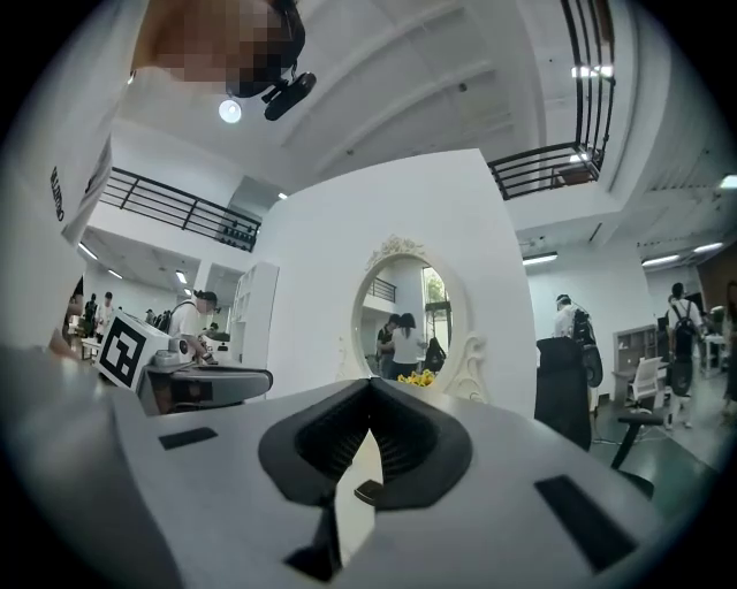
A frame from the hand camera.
Operator: What's the z-distance of pixel (379,235) from the camera (mm)? Tell me briefly.
Robot: The photo places pixel (379,235) at a depth of 892 mm.
Operator: Is pixel (404,434) nearer to the point the photo was taken from than pixel (265,157)? True or false?
Robot: True.
Operator: Between pixel (380,365) and pixel (265,157), what's the distance (mm)? Use a full sentence.
Robot: Measured point to point, pixel (380,365) and pixel (265,157) are 5792 mm apart.
